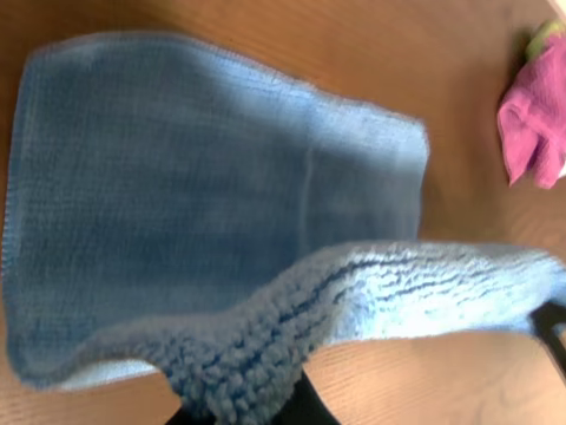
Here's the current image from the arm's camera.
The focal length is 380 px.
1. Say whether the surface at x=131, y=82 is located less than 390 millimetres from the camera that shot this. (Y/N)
Y
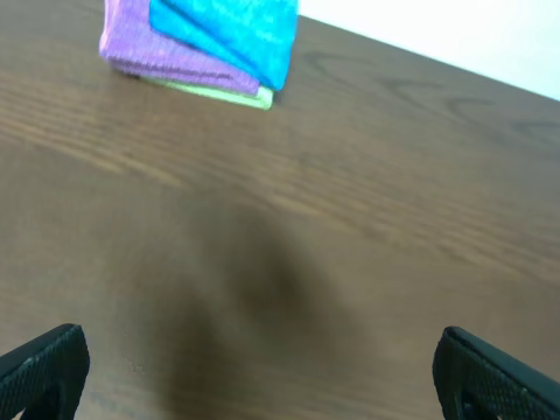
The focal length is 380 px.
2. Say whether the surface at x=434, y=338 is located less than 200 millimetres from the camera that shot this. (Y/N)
N
